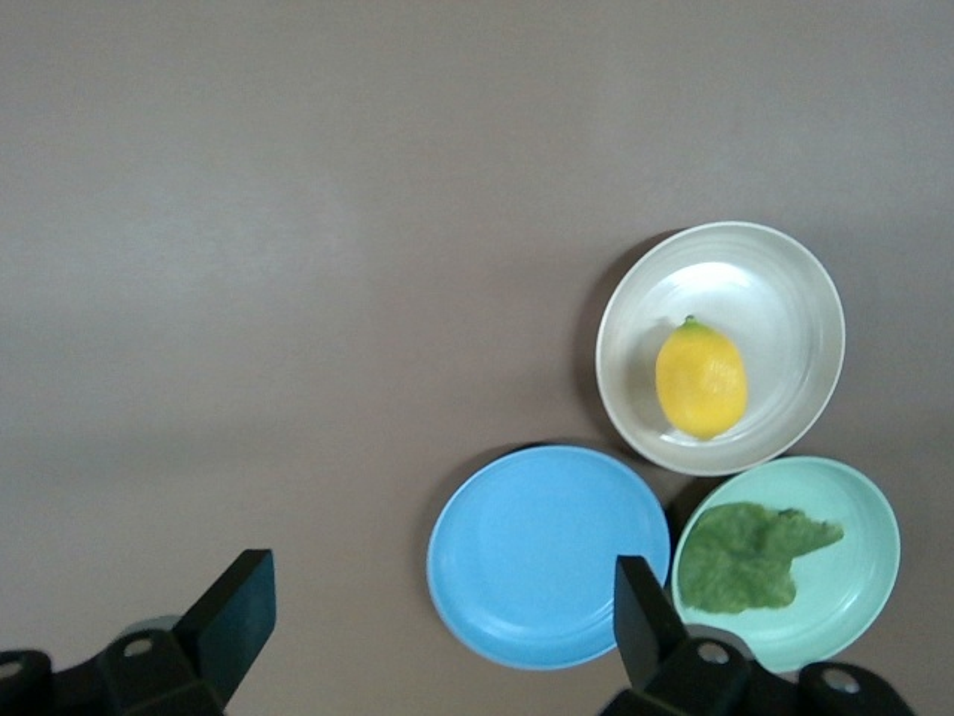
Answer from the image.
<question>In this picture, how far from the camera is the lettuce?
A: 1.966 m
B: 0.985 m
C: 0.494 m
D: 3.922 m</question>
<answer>C</answer>
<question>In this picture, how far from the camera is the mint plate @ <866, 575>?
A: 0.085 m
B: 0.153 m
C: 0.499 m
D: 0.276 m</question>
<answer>C</answer>
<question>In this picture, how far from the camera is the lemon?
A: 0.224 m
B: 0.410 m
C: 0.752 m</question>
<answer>B</answer>
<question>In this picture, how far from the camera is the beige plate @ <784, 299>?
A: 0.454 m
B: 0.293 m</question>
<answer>A</answer>
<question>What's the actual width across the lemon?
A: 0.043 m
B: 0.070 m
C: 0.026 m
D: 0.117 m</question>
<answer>B</answer>
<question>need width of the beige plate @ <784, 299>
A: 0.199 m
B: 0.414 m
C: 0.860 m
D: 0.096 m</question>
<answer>A</answer>
